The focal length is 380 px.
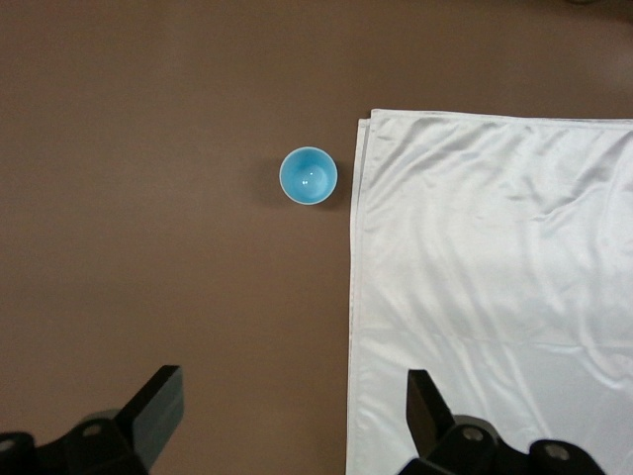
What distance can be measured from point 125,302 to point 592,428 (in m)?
0.770

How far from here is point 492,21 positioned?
573 millimetres

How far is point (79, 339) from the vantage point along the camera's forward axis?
0.611 meters

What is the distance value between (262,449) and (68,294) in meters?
0.399

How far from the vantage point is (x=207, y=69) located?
58.6 centimetres

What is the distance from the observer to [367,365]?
1.985 feet

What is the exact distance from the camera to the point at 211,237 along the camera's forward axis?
0.599 m

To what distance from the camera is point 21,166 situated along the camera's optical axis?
0.598m

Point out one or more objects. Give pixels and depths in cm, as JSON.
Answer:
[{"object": "cup", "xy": [309, 175], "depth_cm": 58.2}, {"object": "cloth", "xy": [496, 277], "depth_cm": 59.2}]

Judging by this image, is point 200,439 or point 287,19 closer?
point 287,19

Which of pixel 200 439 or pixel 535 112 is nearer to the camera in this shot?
pixel 535 112

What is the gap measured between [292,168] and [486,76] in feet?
1.070

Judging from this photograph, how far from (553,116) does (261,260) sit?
1.634ft

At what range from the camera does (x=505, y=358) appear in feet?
1.966

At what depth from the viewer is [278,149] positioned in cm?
59.1

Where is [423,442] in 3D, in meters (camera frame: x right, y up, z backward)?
(0.034, -0.066, -0.124)

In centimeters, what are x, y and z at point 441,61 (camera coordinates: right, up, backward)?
(18.5, 27.3, -57.8)
